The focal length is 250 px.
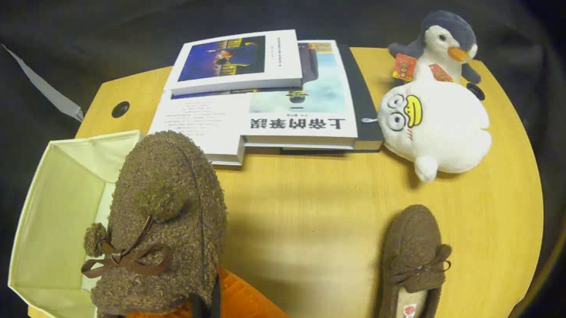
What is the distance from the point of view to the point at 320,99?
0.39m

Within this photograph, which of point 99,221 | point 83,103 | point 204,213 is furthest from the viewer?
point 83,103

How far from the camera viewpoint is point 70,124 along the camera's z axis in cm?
77.3

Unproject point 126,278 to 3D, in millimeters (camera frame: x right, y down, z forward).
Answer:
(-69, 65, 89)

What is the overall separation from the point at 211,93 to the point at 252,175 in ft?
0.59

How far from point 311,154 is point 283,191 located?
0.286 feet

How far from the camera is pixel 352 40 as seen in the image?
0.59 meters

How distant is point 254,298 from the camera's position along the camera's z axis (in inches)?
4.01

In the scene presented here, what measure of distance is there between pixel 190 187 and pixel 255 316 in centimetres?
8.0

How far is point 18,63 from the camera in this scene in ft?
1.60

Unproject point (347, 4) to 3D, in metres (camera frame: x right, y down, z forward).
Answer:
(0.189, -0.417, 0.492)

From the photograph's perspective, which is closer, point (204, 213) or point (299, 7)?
point (204, 213)

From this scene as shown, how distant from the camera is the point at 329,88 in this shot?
0.40 m

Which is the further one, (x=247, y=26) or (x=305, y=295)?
(x=247, y=26)

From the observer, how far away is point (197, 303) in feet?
0.29

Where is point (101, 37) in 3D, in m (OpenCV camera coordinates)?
(-0.494, -0.433, 0.525)

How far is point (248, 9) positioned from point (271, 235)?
569mm

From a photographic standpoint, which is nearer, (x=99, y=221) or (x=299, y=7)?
(x=99, y=221)

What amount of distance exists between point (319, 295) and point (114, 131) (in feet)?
1.94

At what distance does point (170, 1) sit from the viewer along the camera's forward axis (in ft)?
1.55

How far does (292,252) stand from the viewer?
0.35 m

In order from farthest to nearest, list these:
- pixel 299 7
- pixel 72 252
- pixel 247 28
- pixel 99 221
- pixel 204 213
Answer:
1. pixel 247 28
2. pixel 299 7
3. pixel 99 221
4. pixel 72 252
5. pixel 204 213

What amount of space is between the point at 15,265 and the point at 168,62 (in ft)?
2.31
